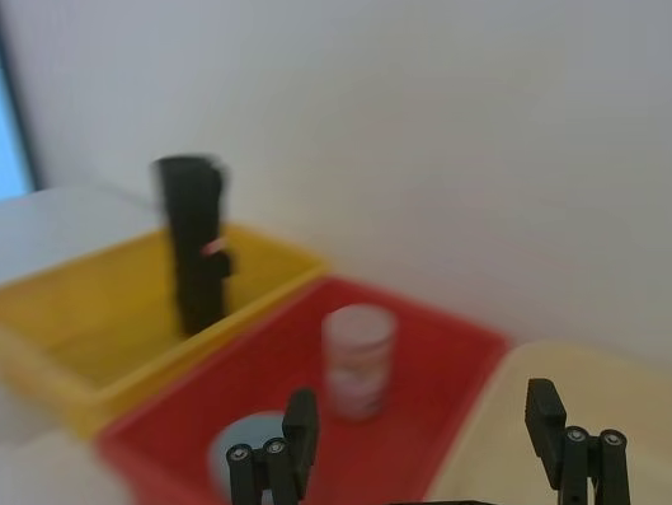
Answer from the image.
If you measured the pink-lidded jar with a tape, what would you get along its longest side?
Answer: 3.5 inches.
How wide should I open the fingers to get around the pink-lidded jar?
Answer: 1.9 inches.
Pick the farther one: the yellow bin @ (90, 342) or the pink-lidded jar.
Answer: The yellow bin.
